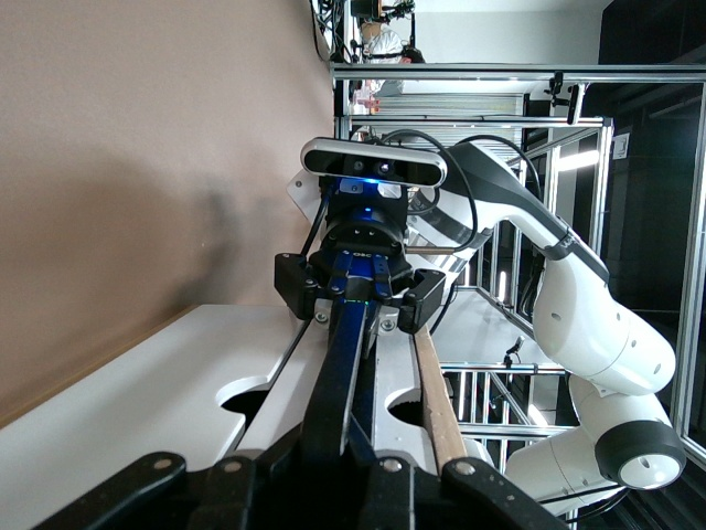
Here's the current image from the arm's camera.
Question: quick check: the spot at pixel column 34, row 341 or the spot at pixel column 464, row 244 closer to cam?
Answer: the spot at pixel column 34, row 341

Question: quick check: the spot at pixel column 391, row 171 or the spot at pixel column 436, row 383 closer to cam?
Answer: the spot at pixel column 436, row 383

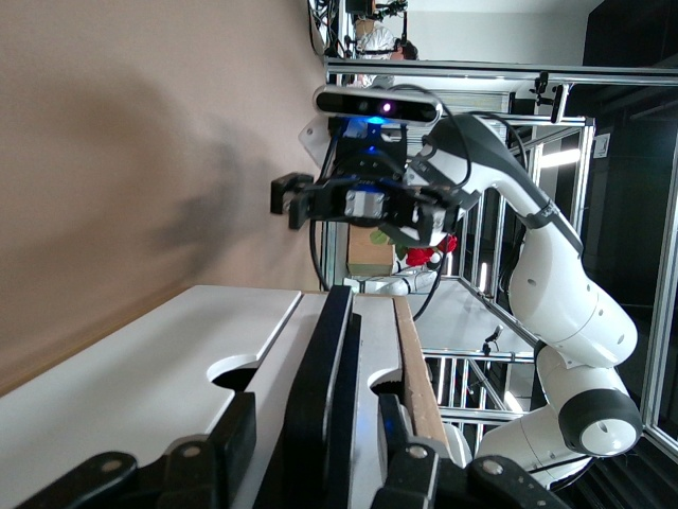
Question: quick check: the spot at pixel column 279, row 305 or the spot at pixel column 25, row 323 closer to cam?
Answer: the spot at pixel column 25, row 323

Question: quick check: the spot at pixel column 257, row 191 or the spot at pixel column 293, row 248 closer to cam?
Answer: the spot at pixel column 257, row 191

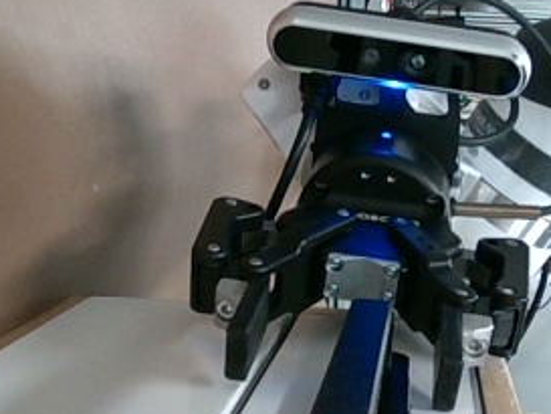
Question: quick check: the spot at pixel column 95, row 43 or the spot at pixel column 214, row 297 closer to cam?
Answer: the spot at pixel column 214, row 297

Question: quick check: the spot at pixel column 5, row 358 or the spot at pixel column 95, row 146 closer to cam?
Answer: the spot at pixel column 5, row 358

